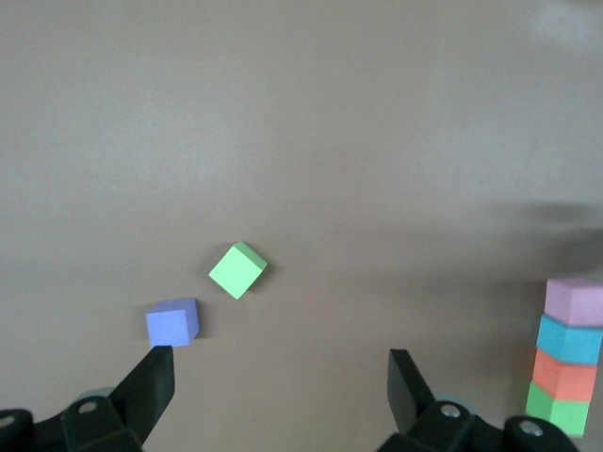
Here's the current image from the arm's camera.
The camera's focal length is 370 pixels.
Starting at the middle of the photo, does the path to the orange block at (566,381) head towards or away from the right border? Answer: towards
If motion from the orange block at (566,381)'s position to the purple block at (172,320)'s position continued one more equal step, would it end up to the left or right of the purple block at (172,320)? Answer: left
